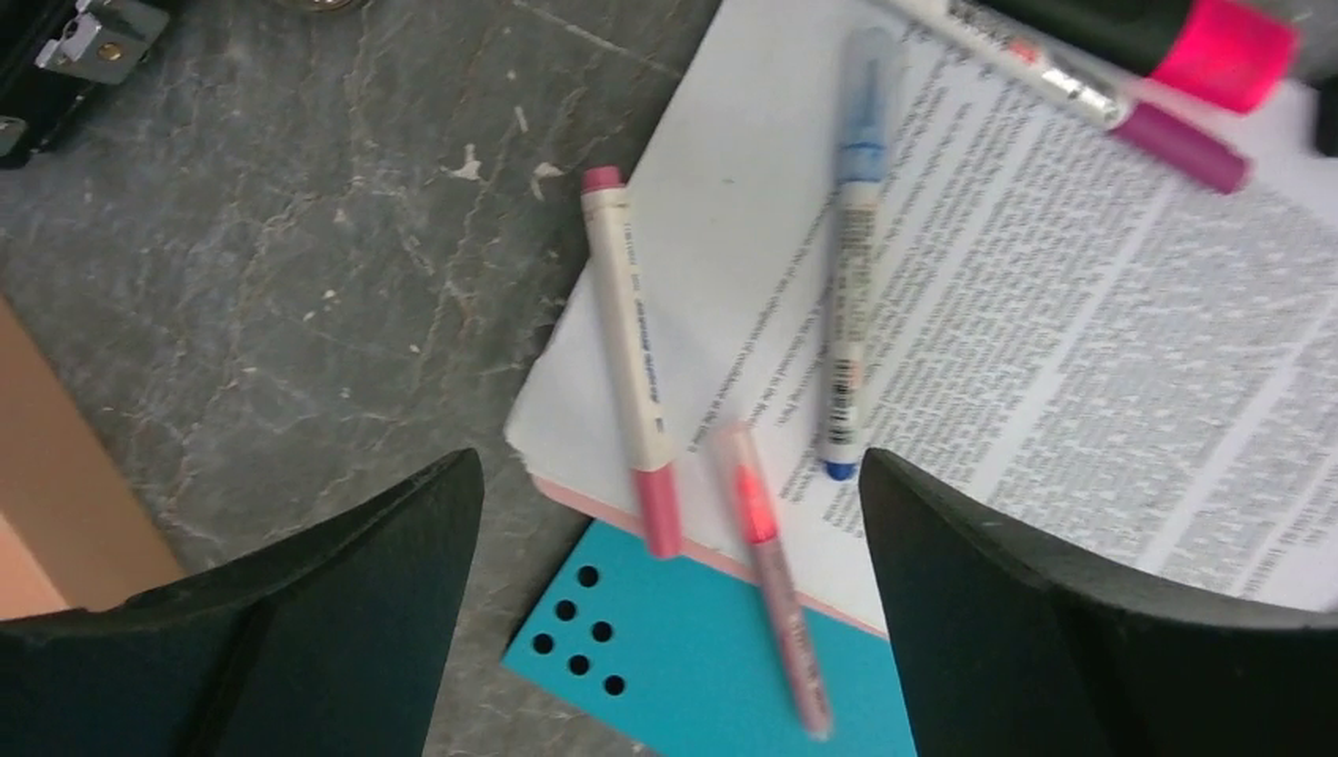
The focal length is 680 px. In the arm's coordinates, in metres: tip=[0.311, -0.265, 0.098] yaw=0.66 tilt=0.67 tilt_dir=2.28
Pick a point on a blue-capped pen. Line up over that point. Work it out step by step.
Blue-capped pen: pixel (871, 67)
Going straight down, the gripper lands at: (682, 391)
Error right in the picture ≈ 0.056 m
Error up in the picture ≈ 0.097 m
Picture right, in the arm's axes = (cos(yaw), sin(yaw)) = (cos(0.66), sin(0.66)) = (0.790, 0.613)
Picture up, in the arm's axes = (-sin(yaw), cos(yaw)) = (-0.613, 0.790)
Move = error right × picture right + error up × picture up = 0.056 × (0.790, 0.613) + 0.097 × (-0.613, 0.790) = (-0.015, 0.111) m
New position = tip + move = (0.311, -0.265) + (-0.015, 0.111) = (0.296, -0.154) m
Distance to move = √((-0.015)² + 0.111²) = 0.112 m
Lined up before the move (within 0.02 m)? 0.112 ≥ 0.02, so no
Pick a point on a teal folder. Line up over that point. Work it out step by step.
Teal folder: pixel (642, 639)
Going straight down, the gripper lands at: (682, 391)
Error right in the picture ≈ -0.015 m
Error up in the picture ≈ -0.090 m
Picture right, in the arm's axes = (cos(yaw), sin(yaw)) = (cos(0.66), sin(0.66)) = (0.790, 0.613)
Picture up, in the arm's axes = (-sin(yaw), cos(yaw)) = (-0.613, 0.790)
Move = error right × picture right + error up × picture up = -0.015 × (0.790, 0.613) + (-0.090) × (-0.613, 0.790) = (0.043, -0.080) m
New position = tip + move = (0.311, -0.265) + (0.043, -0.080) = (0.354, -0.345) m
Distance to move = √(0.043² + (-0.080)²) = 0.091 m
Lined up before the move (within 0.02 m)? 0.091 ≥ 0.02, so no
